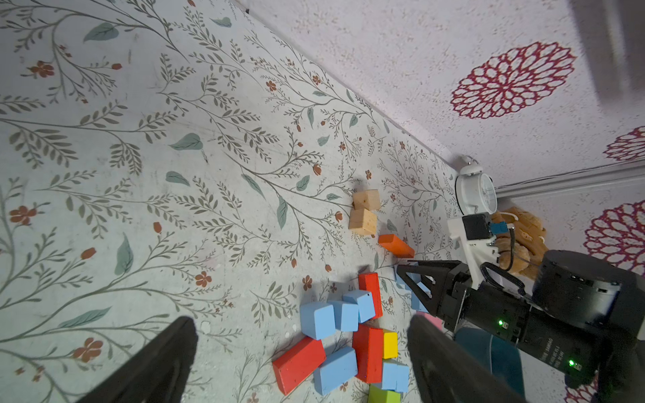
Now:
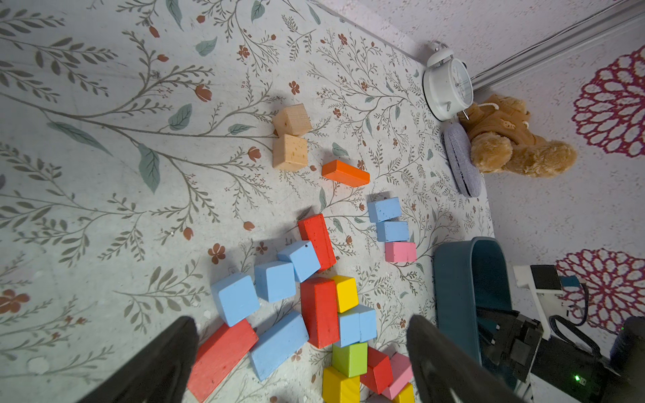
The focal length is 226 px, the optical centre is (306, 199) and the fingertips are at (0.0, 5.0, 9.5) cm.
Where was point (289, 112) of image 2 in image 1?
[369, 193]
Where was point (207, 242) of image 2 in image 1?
[302, 272]
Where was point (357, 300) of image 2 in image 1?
[396, 353]
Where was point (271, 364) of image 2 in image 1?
[329, 385]
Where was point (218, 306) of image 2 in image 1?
[306, 322]
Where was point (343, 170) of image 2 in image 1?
[397, 243]
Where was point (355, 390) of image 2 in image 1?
out of view
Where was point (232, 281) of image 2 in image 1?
[320, 306]
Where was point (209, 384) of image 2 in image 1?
[292, 382]
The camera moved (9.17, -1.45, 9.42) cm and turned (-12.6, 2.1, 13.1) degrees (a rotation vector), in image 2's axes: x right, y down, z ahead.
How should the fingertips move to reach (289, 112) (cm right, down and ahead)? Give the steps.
Match in image 1: (369, 193)
Lens distortion: small
With the camera's turn undone = (369, 193) rotated by (12.6, -2.1, -13.1) degrees = (354, 129)
Parallax in x = 354 - 289 = 65 px
Pixels from centre = 354 - 306 = 48 px
Depth = (focal length * move right - pixels from centre * move ahead) / parallax = (226 * 9.17 - 48 * 9.42) / 65 = (2072.42 - 452.16) / 65 = 1620.26 / 65 = 24.9 cm
Right of the camera: about -1.9 cm
Down from the camera: about -9.1 cm
From the fingertips = (right, down, depth) - fingertips = (-1.9, -9.1, 24.9) - (0.0, 5.0, 9.5) = (-1.9, -14.1, 15.4) cm
Would the fingertips close on that exact spot? no
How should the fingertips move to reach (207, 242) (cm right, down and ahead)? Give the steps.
Match in image 1: (302, 272)
Lens distortion: small
With the camera's turn undone = (302, 272) rotated by (12.6, -2.1, -13.1) degrees = (305, 220)
Parallax in x = 305 - 207 = 98 px
Pixels from centre = 305 - 306 = -1 px
Depth = (focal length * move right - pixels from centre * move ahead) / parallax = (226 * 9.17 - (-1) * 9.42) / 98 = (2072.42 - (-9.42)) / 98 = 2081.84 / 98 = 21.2 cm
Right of the camera: about -9.3 cm
Down from the camera: about 3.8 cm
From the fingertips = (right, down, depth) - fingertips = (-9.3, 3.8, 21.2) - (0.0, 5.0, 9.5) = (-9.3, -1.2, 11.7) cm
Would the fingertips close on that exact spot? no
